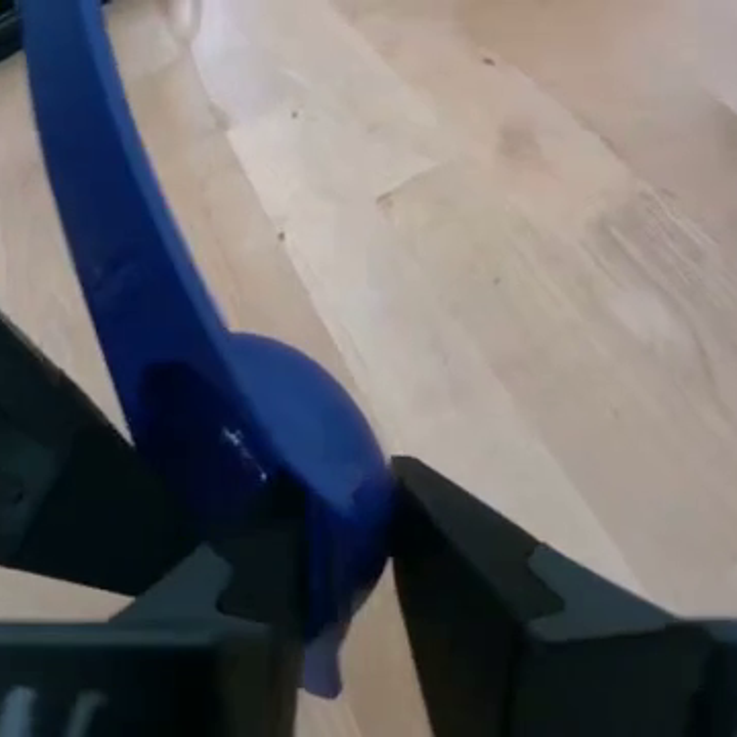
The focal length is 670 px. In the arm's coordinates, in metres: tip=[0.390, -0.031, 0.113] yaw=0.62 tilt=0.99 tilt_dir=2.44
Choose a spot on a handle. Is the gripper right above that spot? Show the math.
Handle: at (87, 185)
Where the gripper would land: (338, 486)
Offset right in the picture ≈ -0.021 m
Offset up in the picture ≈ 0.027 m
Picture right, in the arm's axes = (cos(yaw), sin(yaw)) = (cos(0.62), sin(0.62)) = (0.814, 0.581)
Picture up, in the arm's axes = (-sin(yaw), cos(yaw)) = (-0.581, 0.814)
Move = offset right × picture right + offset up × picture up = -0.021 × (0.814, 0.581) + 0.027 × (-0.581, 0.814) = (-0.033, 0.010) m
Target = tip + move = (0.390, -0.031) + (-0.033, 0.010) = (0.357, -0.021) m
Distance to move = √((-0.033)² + 0.010²) = 0.034 m
Lined up (within 0.02 m)? 0.034 ≥ 0.02, so no
